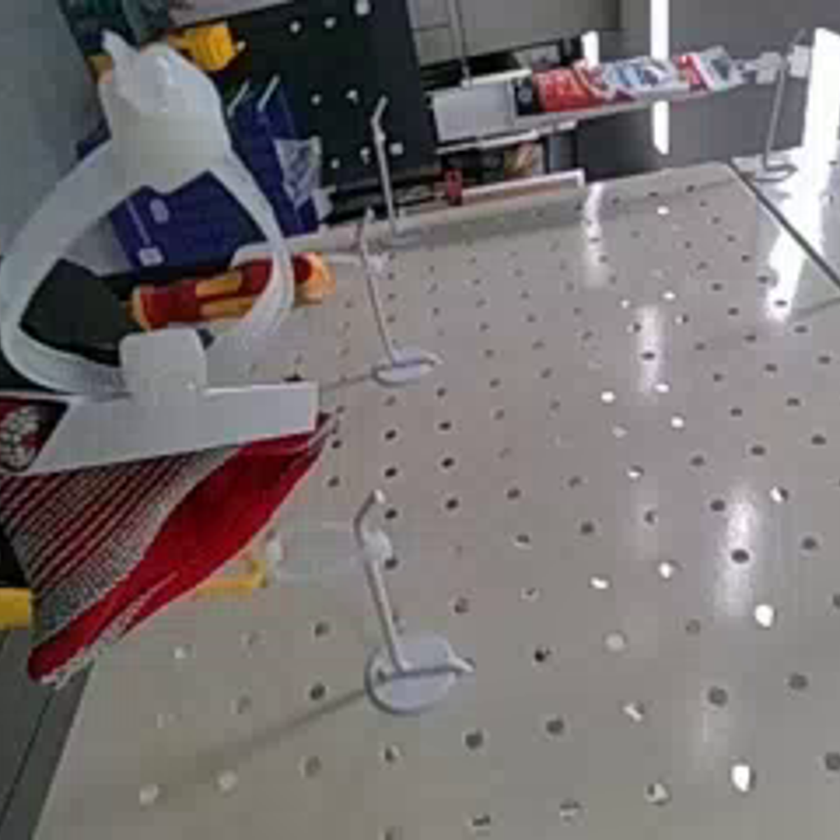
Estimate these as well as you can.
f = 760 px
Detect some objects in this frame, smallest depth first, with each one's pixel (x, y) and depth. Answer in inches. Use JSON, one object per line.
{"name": "white metal hook", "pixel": [407, 673], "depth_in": 11.3}
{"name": "red yellow screwdriver", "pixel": [229, 295], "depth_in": 15.4}
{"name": "white metal hook", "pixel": [404, 365], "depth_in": 17.4}

